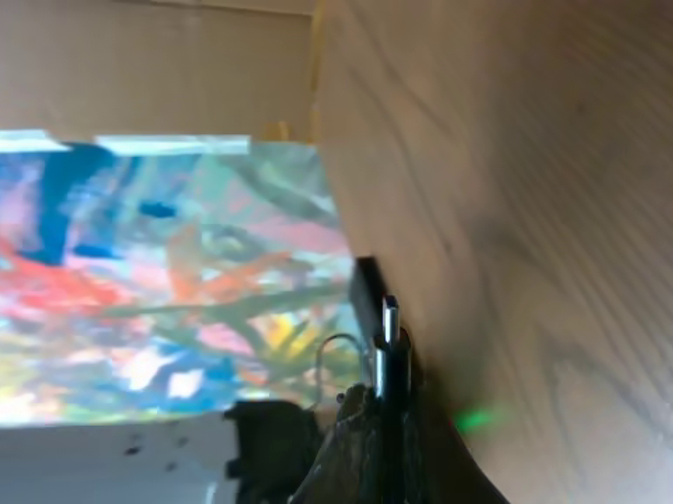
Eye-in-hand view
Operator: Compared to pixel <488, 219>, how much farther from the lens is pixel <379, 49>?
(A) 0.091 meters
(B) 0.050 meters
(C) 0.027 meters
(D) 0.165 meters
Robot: D
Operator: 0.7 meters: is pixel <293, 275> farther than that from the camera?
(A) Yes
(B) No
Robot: A
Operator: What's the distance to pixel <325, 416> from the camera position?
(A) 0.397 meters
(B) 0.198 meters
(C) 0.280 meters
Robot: A
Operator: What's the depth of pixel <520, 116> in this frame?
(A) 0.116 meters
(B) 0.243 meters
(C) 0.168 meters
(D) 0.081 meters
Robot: B
